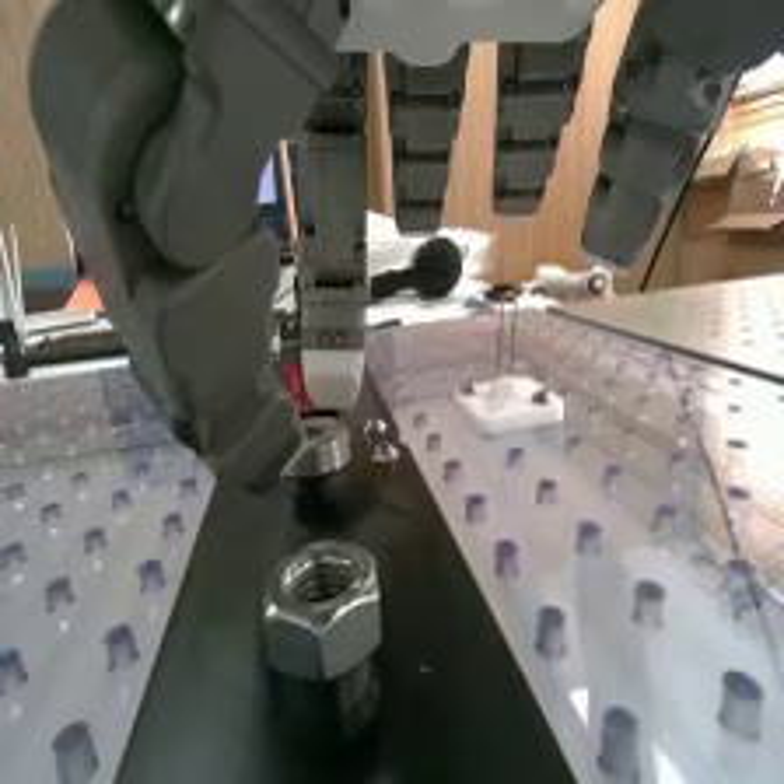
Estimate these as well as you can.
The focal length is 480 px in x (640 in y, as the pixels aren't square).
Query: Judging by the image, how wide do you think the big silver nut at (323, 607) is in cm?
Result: 1.8cm
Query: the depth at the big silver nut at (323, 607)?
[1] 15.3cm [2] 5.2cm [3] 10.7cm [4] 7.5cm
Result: 4
